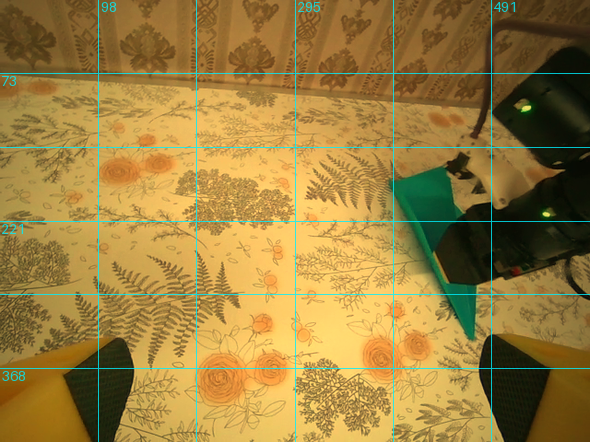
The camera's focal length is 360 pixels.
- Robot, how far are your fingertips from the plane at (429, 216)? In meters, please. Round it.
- ~0.37 m
